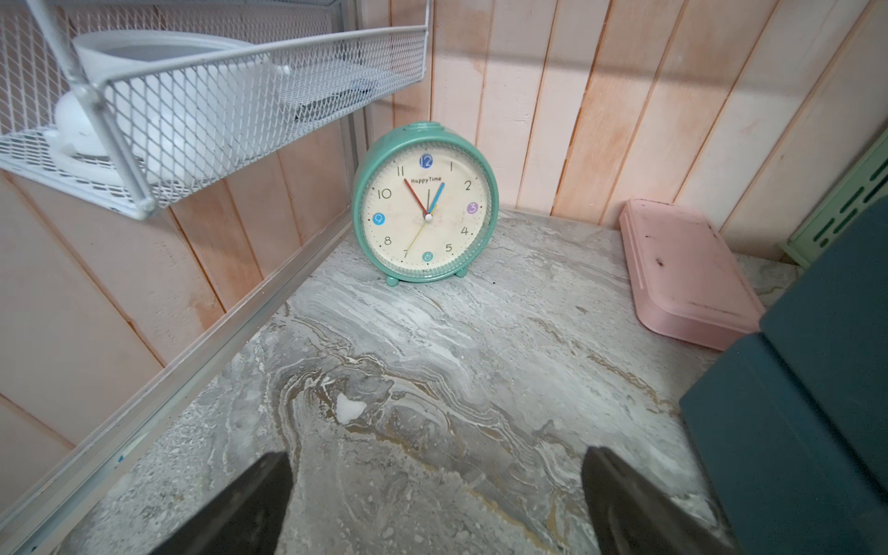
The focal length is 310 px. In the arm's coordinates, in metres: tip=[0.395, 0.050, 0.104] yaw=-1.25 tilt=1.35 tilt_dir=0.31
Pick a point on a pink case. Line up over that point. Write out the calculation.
Pink case: at (698, 303)
Where the gripper would land: (429, 544)
Gap right in the image ~ 0.207 m
Gap up in the image ~ 0.135 m
Image right, in the arm's axes = (cos(yaw), sin(yaw)) = (cos(-1.25), sin(-1.25)) = (0.315, -0.949)
Image up, in the arm's axes = (-sin(yaw), cos(yaw)) = (0.949, 0.315)
Move = gap right * image right + gap up * image up = 0.207 * (0.315, -0.949) + 0.135 * (0.949, 0.315) = (0.193, -0.154) m
New position = tip + move = (0.395, 0.050) + (0.193, -0.154) = (0.588, -0.104) m
Distance to move = sqrt(0.193**2 + (-0.154)**2) = 0.247 m
Already lined up (within 0.02 m)? 0.247 >= 0.02, so no
